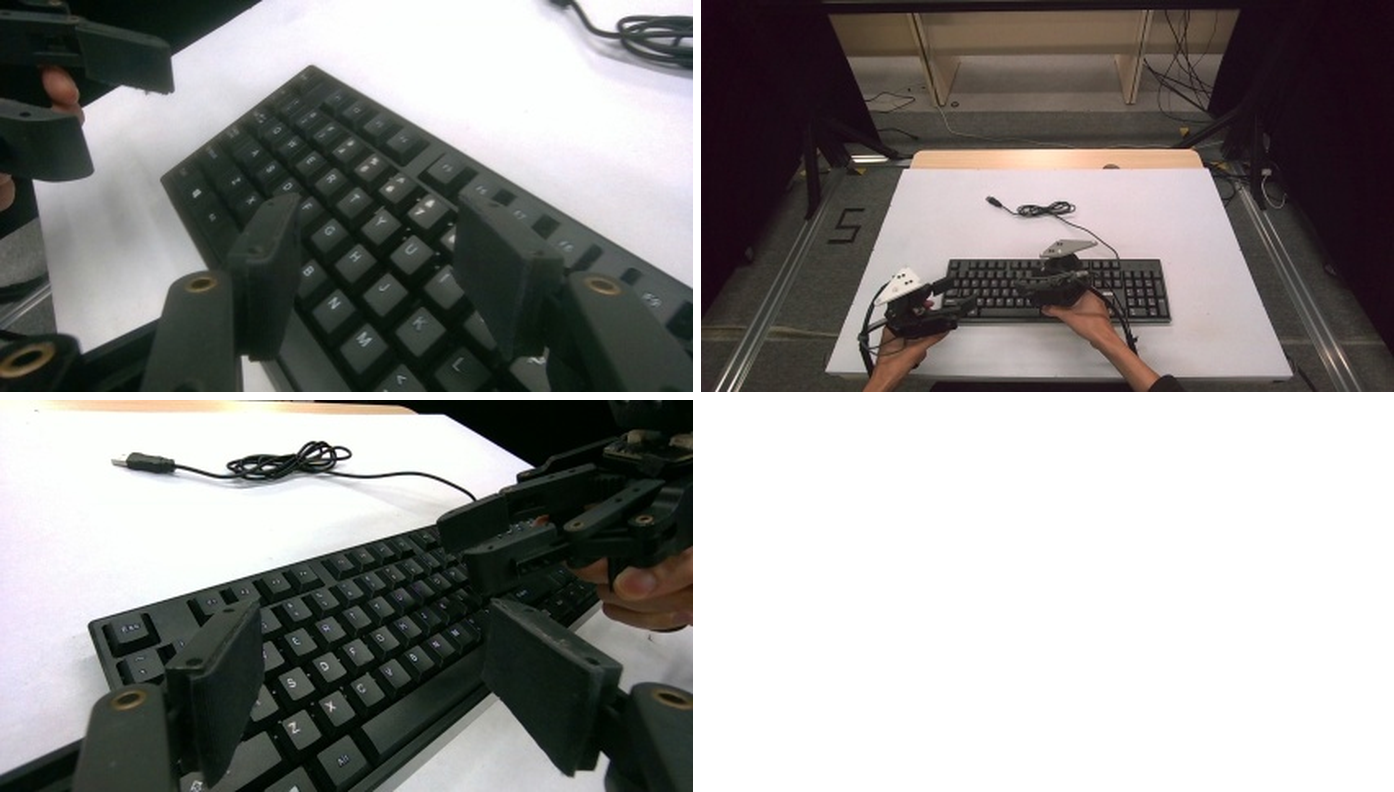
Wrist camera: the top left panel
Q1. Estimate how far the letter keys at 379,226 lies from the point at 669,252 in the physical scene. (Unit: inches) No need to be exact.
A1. 5

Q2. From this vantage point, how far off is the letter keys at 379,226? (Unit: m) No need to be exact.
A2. 0.16

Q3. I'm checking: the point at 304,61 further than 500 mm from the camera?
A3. no

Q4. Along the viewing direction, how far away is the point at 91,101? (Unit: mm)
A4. 348

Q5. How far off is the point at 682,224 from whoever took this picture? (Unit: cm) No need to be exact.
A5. 14

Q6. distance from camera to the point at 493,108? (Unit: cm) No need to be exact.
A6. 21

